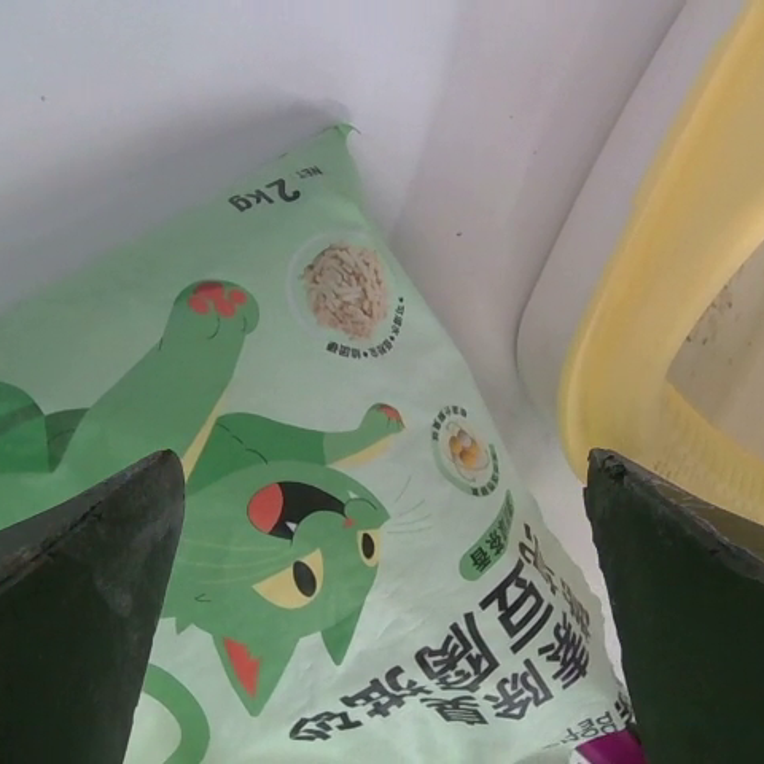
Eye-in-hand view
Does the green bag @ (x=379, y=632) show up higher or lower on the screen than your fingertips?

Lower

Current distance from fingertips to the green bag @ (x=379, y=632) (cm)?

Around 11.4cm

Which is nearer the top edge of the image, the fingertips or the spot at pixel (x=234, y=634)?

The fingertips

